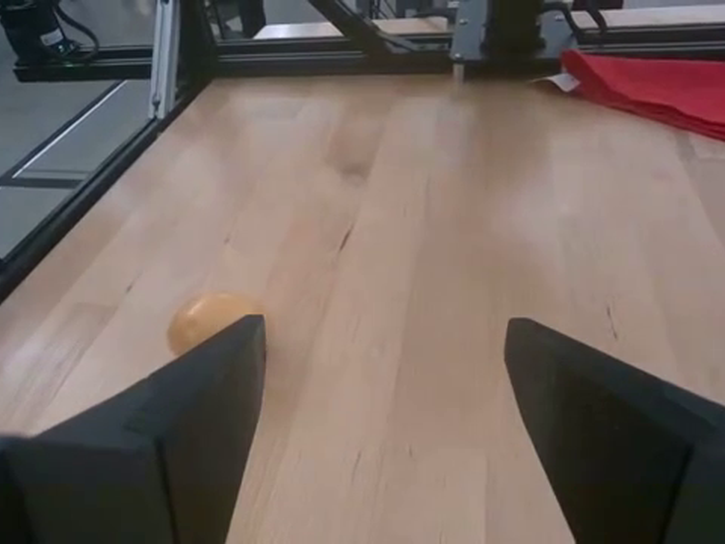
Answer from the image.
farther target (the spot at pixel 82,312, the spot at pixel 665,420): The spot at pixel 82,312.
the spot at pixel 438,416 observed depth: 247 millimetres.
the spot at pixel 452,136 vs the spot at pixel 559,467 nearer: The spot at pixel 559,467.
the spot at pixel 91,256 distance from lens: 362 millimetres.
